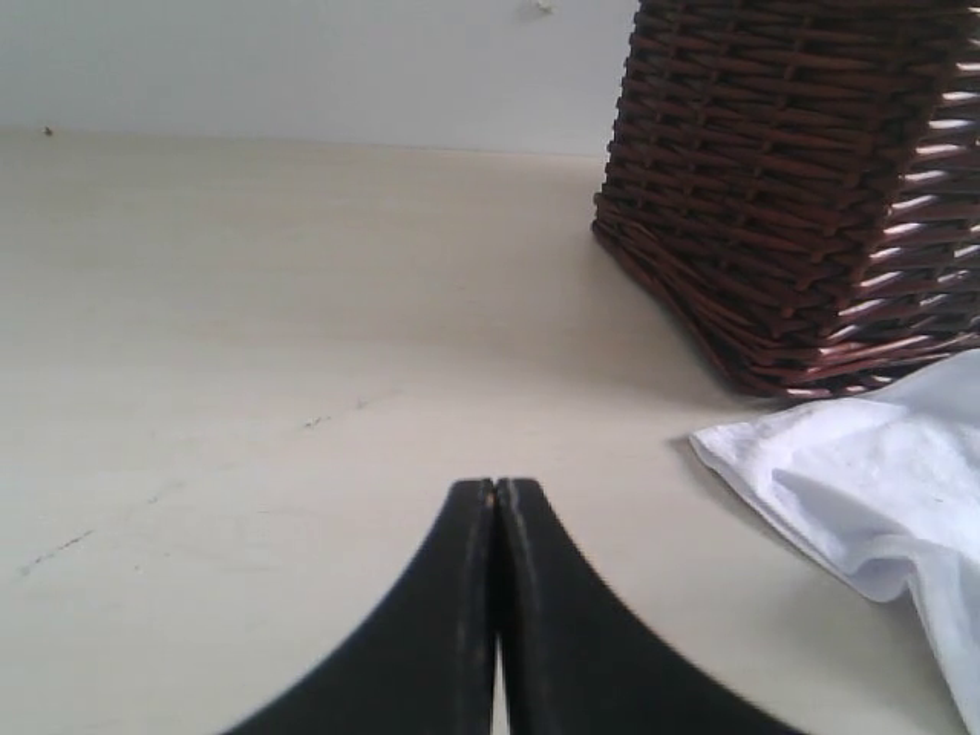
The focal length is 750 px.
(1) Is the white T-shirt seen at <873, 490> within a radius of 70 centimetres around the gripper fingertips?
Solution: Yes
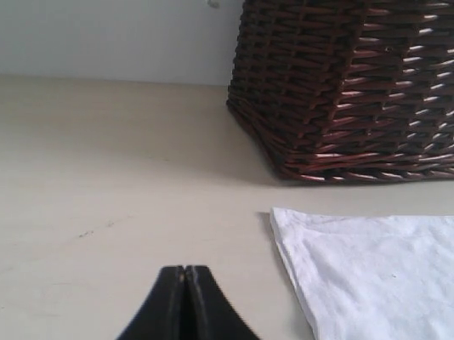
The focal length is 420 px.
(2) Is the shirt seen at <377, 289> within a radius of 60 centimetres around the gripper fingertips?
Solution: Yes
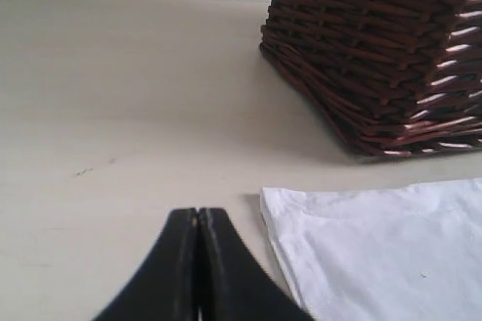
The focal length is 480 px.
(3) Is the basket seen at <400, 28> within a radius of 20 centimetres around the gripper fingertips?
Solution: No
